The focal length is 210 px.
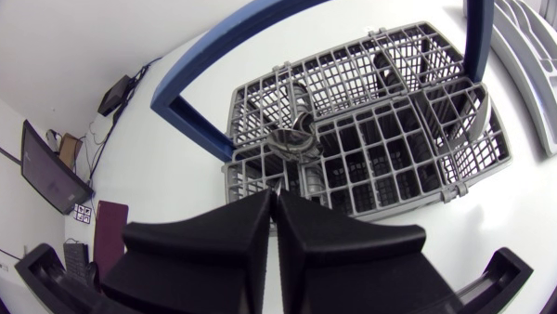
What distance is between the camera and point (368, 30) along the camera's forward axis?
1.045 ft

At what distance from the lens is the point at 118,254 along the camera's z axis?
371 mm

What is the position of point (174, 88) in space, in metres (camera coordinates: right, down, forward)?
(-0.056, -0.036, 0.099)

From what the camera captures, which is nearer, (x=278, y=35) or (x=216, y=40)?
(x=216, y=40)

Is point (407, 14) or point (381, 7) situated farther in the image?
point (381, 7)

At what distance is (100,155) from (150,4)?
0.599 meters

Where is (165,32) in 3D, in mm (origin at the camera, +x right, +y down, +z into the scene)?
(-399, -432, 567)

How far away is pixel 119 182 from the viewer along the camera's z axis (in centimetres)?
47.1

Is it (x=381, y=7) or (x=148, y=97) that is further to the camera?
(x=148, y=97)

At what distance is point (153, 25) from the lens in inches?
20.90

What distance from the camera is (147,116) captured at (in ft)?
1.712

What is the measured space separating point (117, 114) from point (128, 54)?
254 mm

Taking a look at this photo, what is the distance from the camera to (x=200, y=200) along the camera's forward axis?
0.327 metres

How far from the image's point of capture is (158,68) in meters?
0.641

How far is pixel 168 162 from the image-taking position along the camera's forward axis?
399 millimetres

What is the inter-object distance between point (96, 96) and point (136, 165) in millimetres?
832

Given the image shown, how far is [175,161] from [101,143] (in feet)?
1.984

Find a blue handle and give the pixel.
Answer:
(477, 30)
